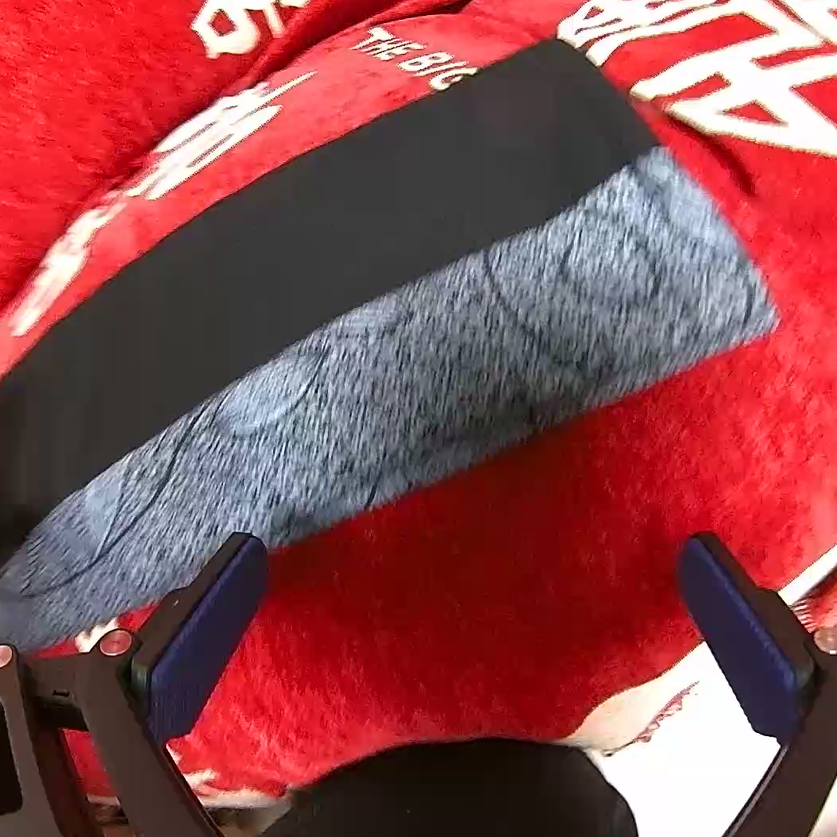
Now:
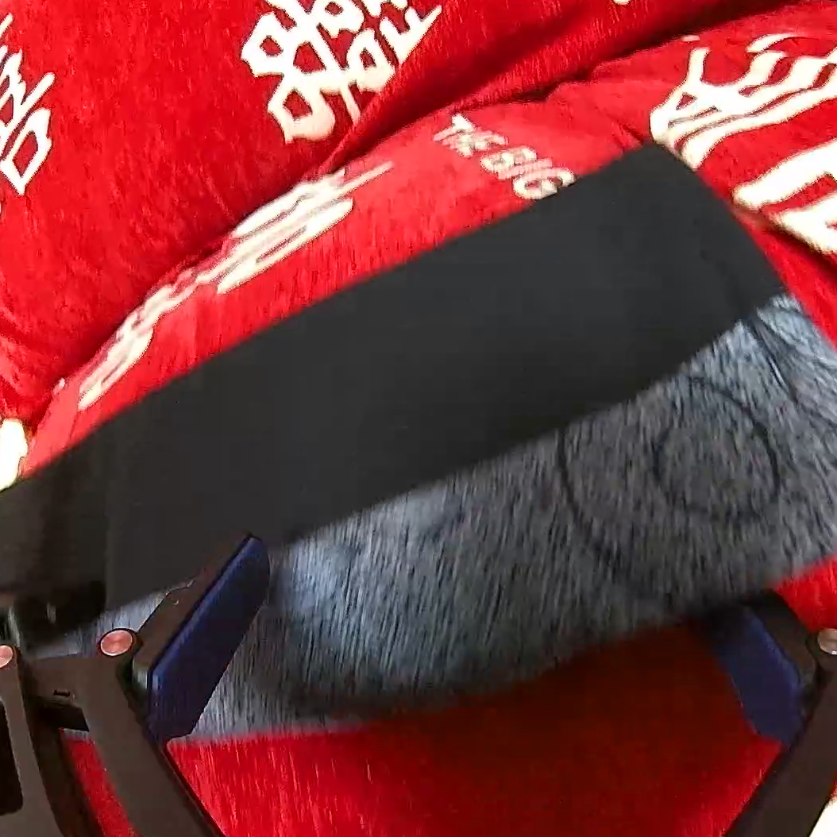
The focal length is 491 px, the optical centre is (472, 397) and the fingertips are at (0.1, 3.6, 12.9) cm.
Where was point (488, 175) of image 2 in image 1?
[407, 75]
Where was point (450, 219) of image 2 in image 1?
[373, 110]
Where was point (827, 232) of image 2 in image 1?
[715, 117]
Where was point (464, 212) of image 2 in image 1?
[386, 103]
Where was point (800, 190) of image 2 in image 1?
[692, 85]
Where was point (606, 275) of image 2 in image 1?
[512, 133]
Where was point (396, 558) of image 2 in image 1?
[360, 354]
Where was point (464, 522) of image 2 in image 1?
[414, 317]
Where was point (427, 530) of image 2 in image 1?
[384, 328]
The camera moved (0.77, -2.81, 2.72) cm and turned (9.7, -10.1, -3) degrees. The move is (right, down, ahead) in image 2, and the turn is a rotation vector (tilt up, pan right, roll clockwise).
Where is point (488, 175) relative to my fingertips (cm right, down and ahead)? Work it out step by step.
Same point in image 1: (407, 75)
Lens distortion: too large to triangulate
Depth by eye ≈ 27.3 cm
Right of the camera ≈ 1.0 cm
Down from the camera ≈ -13.3 cm
From the fingertips = (right, down, depth) − fingertips = (1.0, -13.3, 27.3) − (0.1, 3.6, 12.9) = (0.9, -16.9, 14.4) cm
Between the fingers? no
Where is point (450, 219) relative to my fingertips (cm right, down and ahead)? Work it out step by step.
Same point in image 1: (373, 110)
Lens distortion: too large to triangulate
Depth by eye ≈ 24.9 cm
Right of the camera ≈ -1.2 cm
Down from the camera ≈ -9.5 cm
From the fingertips = (right, down, depth) − fingertips = (-1.2, -9.5, 24.9) − (0.1, 3.6, 12.9) = (-1.3, -13.1, 12.0) cm
Between the fingers? no
